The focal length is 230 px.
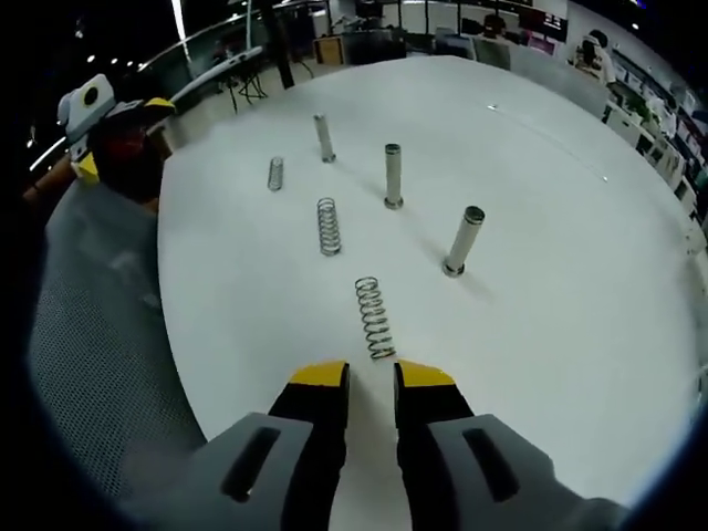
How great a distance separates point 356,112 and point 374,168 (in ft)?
0.586

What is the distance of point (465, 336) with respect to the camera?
13.7 centimetres

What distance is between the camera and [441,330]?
0.465ft

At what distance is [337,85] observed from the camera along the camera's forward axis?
0.452 metres

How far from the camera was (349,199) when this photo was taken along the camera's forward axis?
0.213 m

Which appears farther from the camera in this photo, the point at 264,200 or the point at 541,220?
the point at 264,200

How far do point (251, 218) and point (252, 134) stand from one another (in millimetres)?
240

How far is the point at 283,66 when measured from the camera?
0.508 meters

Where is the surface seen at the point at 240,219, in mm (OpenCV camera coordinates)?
(-127, -44, 218)

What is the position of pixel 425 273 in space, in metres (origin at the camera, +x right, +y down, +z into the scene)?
(0.045, 0.009, 0.165)

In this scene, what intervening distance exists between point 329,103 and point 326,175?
0.253 metres

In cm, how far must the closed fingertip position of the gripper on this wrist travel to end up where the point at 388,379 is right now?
1.5

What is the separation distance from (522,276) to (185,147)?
26.86 inches

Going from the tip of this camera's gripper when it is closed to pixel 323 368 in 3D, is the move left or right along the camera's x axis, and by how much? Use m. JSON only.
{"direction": "left", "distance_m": 0.023}

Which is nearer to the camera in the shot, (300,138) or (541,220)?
(541,220)

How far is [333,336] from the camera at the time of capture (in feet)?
0.481

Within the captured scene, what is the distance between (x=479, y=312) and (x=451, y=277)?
0.108ft

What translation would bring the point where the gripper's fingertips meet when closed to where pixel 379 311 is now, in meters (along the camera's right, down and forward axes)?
(0.007, -0.029, 0.028)

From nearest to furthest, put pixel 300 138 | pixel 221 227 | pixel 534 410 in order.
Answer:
pixel 534 410, pixel 221 227, pixel 300 138

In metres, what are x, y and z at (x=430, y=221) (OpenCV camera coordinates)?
(0.057, -0.034, 0.190)

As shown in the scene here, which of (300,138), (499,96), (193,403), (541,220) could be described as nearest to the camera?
(193,403)

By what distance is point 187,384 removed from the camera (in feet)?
0.423

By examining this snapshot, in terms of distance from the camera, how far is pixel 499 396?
0.366 feet

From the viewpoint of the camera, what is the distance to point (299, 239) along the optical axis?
193mm

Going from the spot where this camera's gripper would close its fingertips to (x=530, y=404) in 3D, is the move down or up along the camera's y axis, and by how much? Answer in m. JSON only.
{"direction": "down", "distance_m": 0.032}

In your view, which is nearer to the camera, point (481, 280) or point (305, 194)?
point (481, 280)

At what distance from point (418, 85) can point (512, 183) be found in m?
0.374
